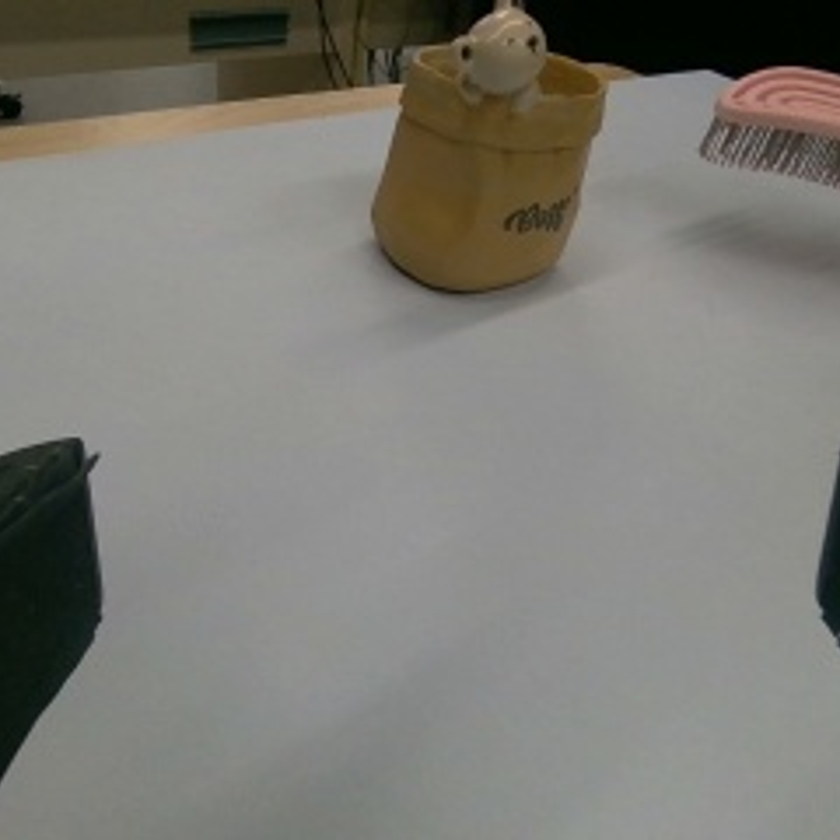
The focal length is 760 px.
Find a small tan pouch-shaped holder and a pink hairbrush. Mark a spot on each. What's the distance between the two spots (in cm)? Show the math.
Small tan pouch-shaped holder: pixel (484, 169), depth ≈ 27.3 cm
Pink hairbrush: pixel (806, 124), depth ≈ 32.9 cm
Offset across the image ≈ 15.4 cm
Depth offset = 32.9 − 27.3 = 5.6 cm
Straight-line distance = √(offset across the image² + depth offset²) = √(15.4² + 5.6²) = 16.4 cm
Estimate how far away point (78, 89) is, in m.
2.020
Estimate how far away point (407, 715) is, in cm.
16.5
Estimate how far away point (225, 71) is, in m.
2.038
